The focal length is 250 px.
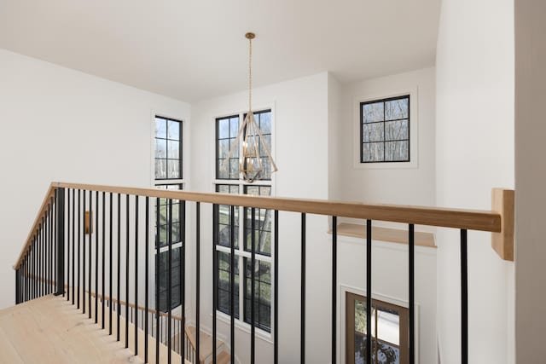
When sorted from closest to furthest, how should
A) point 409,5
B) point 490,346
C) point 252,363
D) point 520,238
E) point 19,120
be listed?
point 520,238 < point 490,346 < point 252,363 < point 409,5 < point 19,120

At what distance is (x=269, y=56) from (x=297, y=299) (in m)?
3.44

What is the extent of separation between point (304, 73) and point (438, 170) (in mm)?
2160

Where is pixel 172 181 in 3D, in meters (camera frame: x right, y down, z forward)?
(-1.95, -0.02, 4.90)

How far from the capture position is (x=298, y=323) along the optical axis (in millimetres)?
3795

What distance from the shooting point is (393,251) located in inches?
124

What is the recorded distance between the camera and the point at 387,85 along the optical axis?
11.9ft

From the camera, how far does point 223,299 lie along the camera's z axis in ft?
15.8

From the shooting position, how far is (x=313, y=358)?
3.60 metres

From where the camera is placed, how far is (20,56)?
2.97 m

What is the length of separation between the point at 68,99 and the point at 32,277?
2.32m

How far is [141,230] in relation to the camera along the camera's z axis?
4.30 meters

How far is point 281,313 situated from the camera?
3.98 metres

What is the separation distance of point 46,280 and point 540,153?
3.06m

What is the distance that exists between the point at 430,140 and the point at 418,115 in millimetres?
371

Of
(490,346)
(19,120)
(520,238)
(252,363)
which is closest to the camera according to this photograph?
(520,238)

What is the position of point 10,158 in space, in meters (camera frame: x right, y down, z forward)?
(-3.05, -0.27, 2.93)

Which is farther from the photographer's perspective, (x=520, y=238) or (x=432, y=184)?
(x=432, y=184)

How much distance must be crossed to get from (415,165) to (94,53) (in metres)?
4.30

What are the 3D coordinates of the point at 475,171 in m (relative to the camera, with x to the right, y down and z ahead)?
(0.76, -0.04, 0.95)

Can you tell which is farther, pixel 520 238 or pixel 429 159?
pixel 429 159

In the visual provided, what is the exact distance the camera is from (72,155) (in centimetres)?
348

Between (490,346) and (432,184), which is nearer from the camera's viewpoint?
(490,346)
